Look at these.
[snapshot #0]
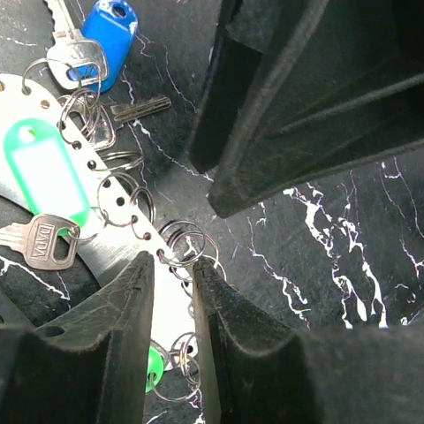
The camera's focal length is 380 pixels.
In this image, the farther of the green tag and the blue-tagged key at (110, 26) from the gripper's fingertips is the blue-tagged key.
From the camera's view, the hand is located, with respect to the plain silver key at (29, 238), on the right.
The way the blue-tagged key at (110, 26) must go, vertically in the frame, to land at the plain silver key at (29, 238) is down.
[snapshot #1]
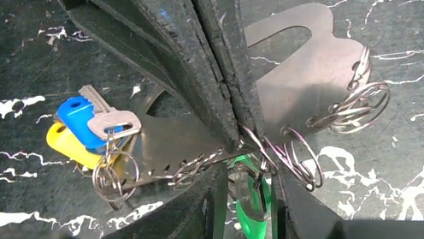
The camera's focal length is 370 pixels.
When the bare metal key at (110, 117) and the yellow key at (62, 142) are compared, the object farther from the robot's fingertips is the yellow key.
